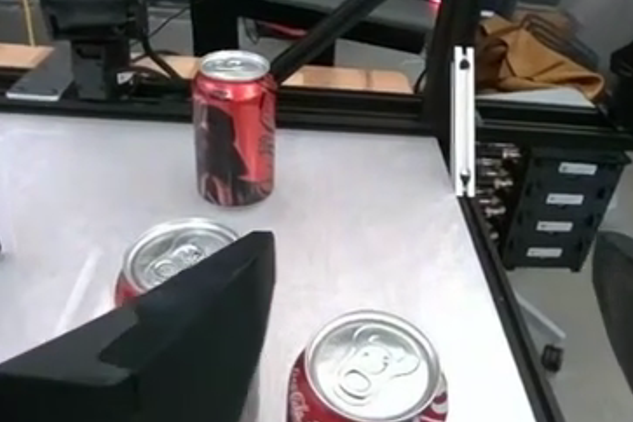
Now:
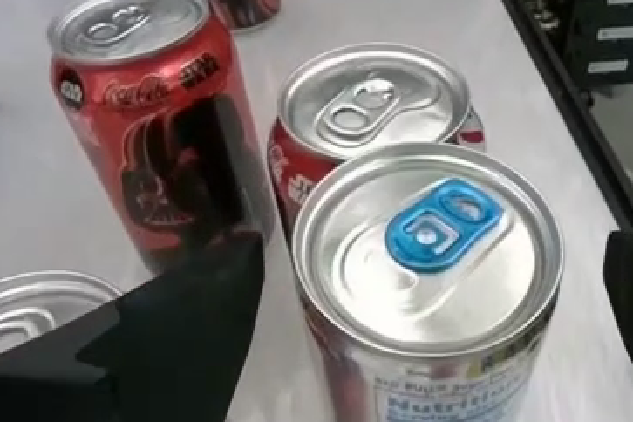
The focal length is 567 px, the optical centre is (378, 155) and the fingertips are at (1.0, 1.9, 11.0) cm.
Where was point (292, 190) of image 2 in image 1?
out of view
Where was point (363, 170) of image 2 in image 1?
out of view
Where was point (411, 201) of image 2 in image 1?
out of view
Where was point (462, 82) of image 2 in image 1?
[436, 354]
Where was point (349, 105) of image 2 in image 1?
[356, 367]
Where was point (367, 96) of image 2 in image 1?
[369, 361]
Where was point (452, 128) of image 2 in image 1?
[428, 397]
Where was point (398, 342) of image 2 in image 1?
out of view
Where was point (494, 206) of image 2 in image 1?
out of view
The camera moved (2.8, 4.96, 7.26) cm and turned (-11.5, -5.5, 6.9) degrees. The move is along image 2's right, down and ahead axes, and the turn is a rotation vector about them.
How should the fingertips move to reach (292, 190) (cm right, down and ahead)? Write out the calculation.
Match in image 1: out of view, so can't triangulate
Depth ≈ 15.3 cm
Right of the camera = (x - centre x) * depth / focal length = (292 - 378) * 15.3 / 567 = -2.3 cm
Down from the camera = (y - centre y) * depth / focal length = (190 - 155) * 15.3 / 567 = 0.9 cm
From the fingertips = (right, down, depth) - fingertips = (-2.3, 0.9, 15.3) - (1.0, 1.9, 11.0) = (-3.3, -1.0, 4.3) cm
Would the fingertips close on that exact spot? no
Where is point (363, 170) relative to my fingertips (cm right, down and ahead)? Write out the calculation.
Match in image 1: out of view, so can't triangulate
Depth ≈ 11.7 cm
Right of the camera = (x - centre x) * depth / focal length = (363 - 378) * 11.7 / 567 = -0.3 cm
Down from the camera = (y - centre y) * depth / focal length = (170 - 155) * 11.7 / 567 = 0.3 cm
From the fingertips = (right, down, depth) - fingertips = (-0.3, 0.3, 11.7) - (1.0, 1.9, 11.0) = (-1.3, -1.6, 0.7) cm
Would the fingertips close on that exact spot? maybe
